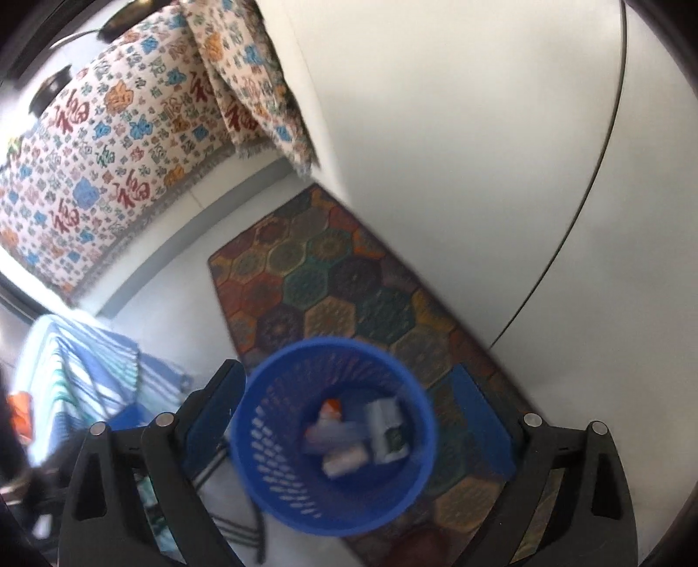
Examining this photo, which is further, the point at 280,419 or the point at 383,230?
the point at 383,230

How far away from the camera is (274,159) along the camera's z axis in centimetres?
86.8

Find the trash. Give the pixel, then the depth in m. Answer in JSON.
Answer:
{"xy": [362, 431], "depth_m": 0.438}

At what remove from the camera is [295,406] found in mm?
436

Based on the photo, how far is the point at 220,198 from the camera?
85.3 cm

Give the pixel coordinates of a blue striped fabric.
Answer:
[87,370]

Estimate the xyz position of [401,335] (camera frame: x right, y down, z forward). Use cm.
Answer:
(11.4, 9.9, 56.3)

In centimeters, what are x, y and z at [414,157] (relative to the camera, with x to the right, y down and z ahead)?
(7.8, -15.3, 28.2)

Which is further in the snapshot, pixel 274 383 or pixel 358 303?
pixel 358 303

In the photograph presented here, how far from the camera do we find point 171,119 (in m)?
0.530

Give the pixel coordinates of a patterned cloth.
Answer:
[109,165]

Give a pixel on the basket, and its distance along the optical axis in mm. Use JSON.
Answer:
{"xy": [279, 471], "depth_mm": 334}

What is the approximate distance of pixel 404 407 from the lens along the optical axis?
1.440 ft

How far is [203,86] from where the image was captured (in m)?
0.522

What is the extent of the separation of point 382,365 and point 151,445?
28.2cm

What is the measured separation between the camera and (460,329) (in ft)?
1.761

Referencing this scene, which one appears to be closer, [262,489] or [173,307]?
[262,489]

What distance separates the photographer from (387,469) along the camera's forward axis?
0.393m

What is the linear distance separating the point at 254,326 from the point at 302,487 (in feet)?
1.403

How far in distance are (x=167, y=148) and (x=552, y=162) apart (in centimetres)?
87.8

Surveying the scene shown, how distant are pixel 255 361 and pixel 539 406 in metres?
0.611
